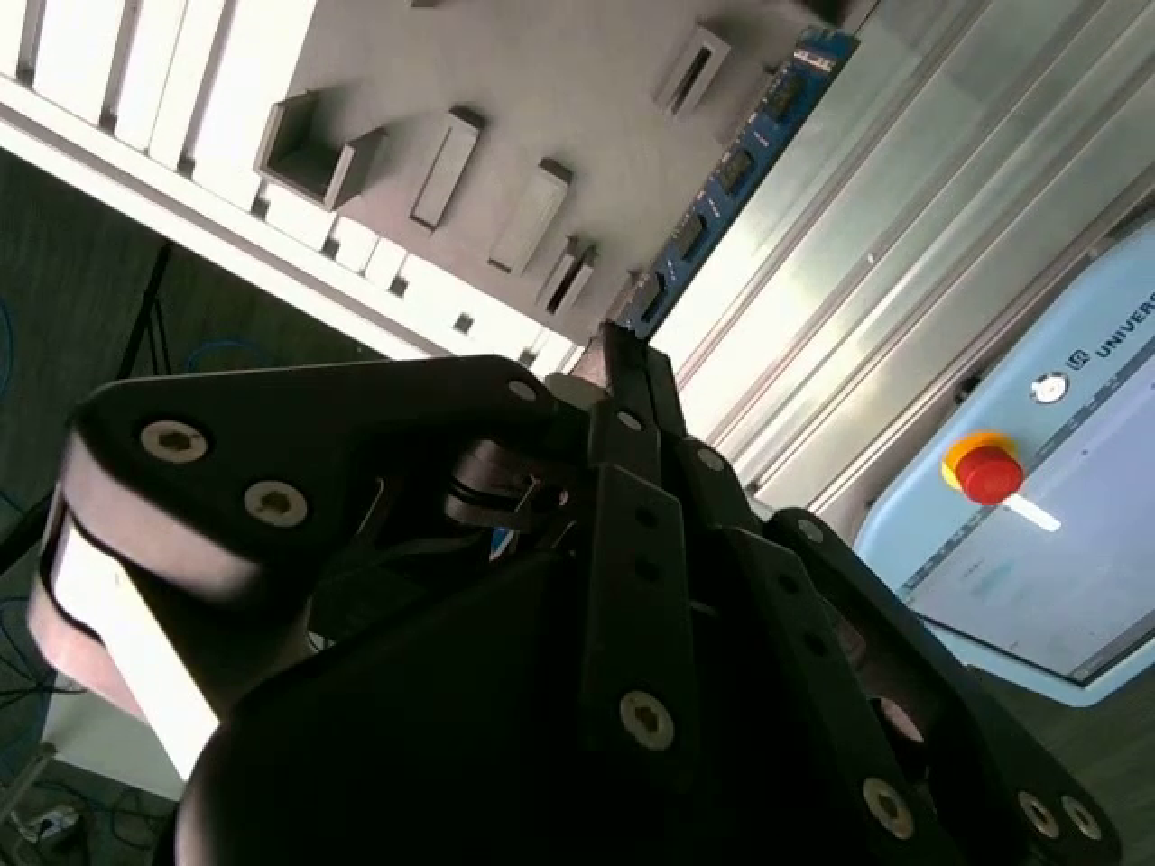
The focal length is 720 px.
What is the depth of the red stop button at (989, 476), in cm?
35.0
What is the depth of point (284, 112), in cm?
30.1
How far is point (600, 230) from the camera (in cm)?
35.2
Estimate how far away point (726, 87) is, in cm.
31.6
